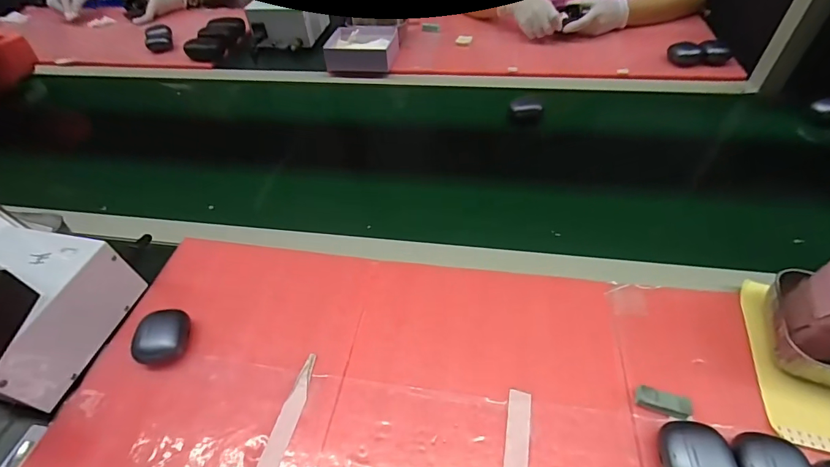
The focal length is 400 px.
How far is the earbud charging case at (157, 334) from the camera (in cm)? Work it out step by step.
Endpoints: (132, 338), (189, 338)
True size ~ 6.0 cm
Size in pixels = 189 - 132 = 57 px
Distance from the camera = focal length * true size / size in pixels = 400 * 6.0 / 57 = 42.1 cm
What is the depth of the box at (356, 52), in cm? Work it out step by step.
Endpoints: (322, 49), (399, 49)
True size ~ 16.0 cm
Size in pixels = 399 - 322 = 77 px
Distance from the camera = focal length * true size / size in pixels = 400 * 16.0 / 77 = 83.1 cm
